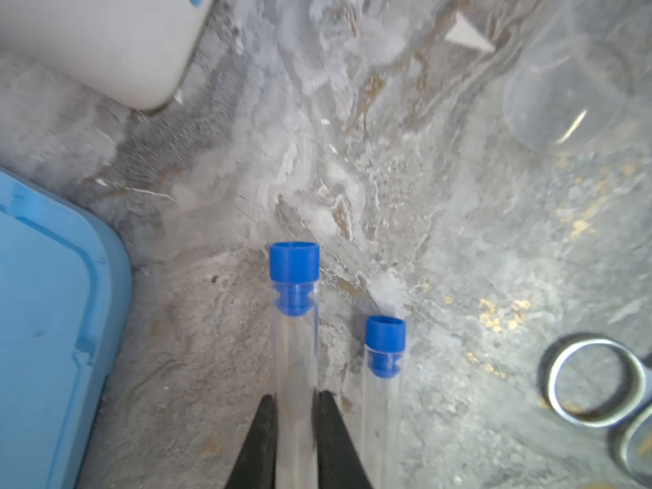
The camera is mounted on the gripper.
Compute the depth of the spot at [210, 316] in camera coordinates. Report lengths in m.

0.129

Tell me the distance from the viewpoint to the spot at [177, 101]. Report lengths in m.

0.131

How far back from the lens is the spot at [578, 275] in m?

0.111

